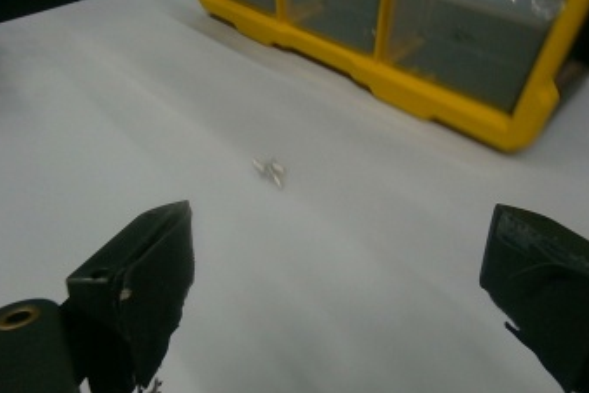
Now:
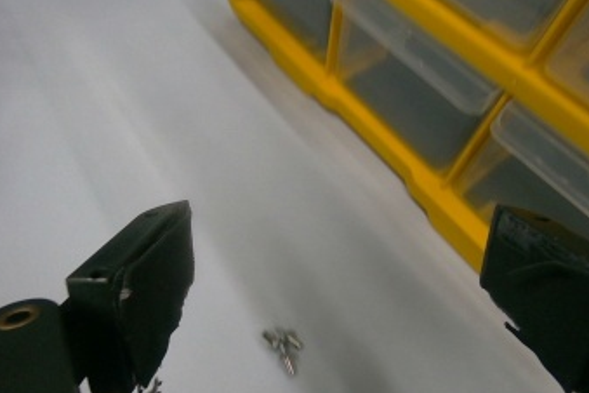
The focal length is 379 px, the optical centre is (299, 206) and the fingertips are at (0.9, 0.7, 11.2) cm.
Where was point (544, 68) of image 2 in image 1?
out of view
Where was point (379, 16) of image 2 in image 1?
out of view
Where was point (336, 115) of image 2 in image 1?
[292, 52]
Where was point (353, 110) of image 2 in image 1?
[303, 38]
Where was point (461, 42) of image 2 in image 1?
out of view
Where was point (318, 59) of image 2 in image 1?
[271, 16]
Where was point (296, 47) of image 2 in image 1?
[253, 12]
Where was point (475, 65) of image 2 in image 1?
out of view
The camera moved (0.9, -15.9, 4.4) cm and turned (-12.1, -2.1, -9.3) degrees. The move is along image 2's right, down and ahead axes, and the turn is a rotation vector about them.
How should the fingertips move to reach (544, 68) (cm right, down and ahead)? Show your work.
Match in image 1: out of view, so can't triangulate
Depth ~ 15.7 cm
Right of the camera ~ 10.3 cm
Down from the camera ~ -5.8 cm
From the fingertips = (right, down, depth) - fingertips = (10.3, -5.8, 15.7) - (0.9, 0.7, 11.2) = (9.4, -6.5, 4.5) cm
Between the fingers? no
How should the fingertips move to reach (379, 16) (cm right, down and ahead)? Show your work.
Match in image 1: out of view, so can't triangulate
Depth ~ 20.5 cm
Right of the camera = (x - centre x) * depth / focal length = (379 - 299) * 20.5 / 379 = 4.3 cm
Down from the camera = (y - centre y) * depth / focal length = (16 - 206) * 20.5 / 379 = -10.3 cm
From the fingertips = (right, down, depth) - fingertips = (4.3, -10.3, 20.5) - (0.9, 0.7, 11.2) = (3.4, -11.0, 9.3) cm
Between the fingers? no
